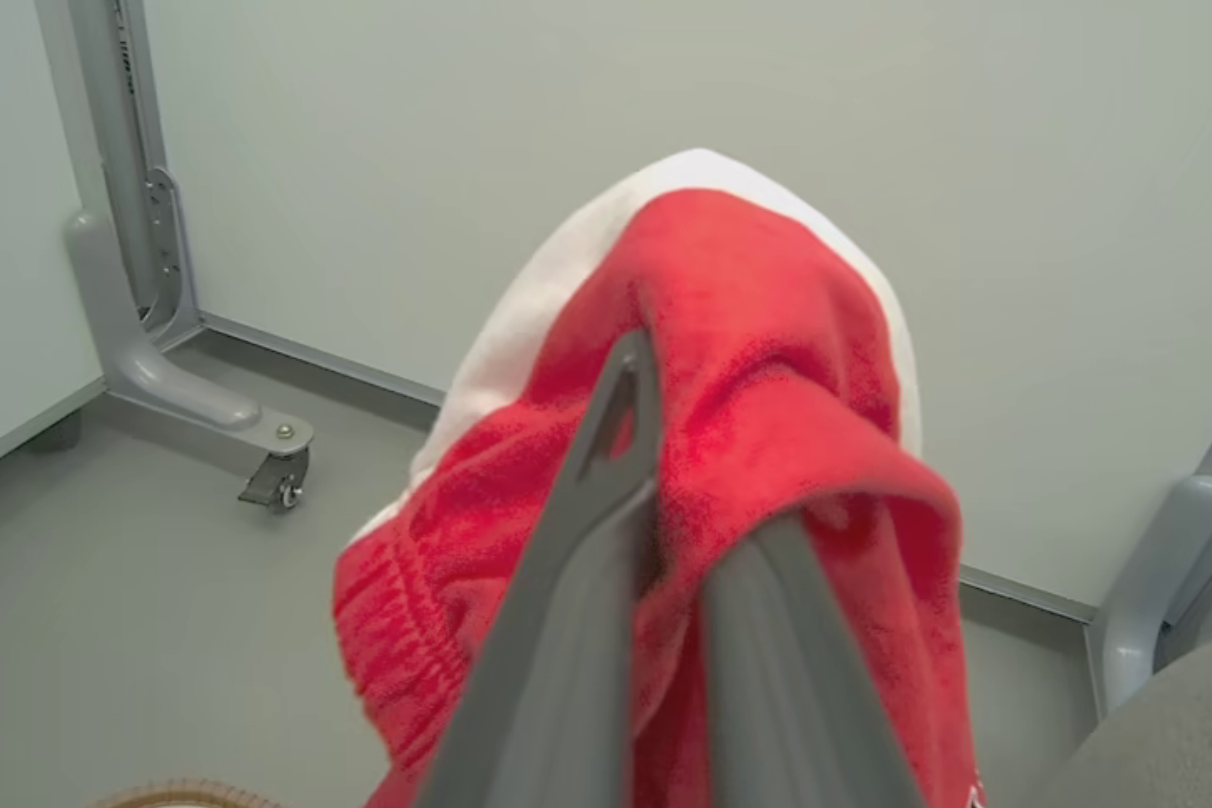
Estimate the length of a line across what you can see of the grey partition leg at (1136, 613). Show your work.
Real size ~ 19.2 cm
Edge pixels: (1097, 700), (1199, 476)
Size in pixels = sqrt((1199 - 1097)**2 + (700 - 476)**2) = 246 px
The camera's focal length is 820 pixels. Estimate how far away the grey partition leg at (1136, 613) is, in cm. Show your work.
Distance from the camera = focal length * real size / size in pixels = 820 * 19.2 / 246 = 64.0 cm
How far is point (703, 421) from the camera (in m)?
0.09
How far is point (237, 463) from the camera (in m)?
0.80
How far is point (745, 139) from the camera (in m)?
0.61
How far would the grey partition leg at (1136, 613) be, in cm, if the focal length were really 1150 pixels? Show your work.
Distance from the camera = focal length * real size / size in pixels = 1150 * 19.2 / 246 = 89.8 cm
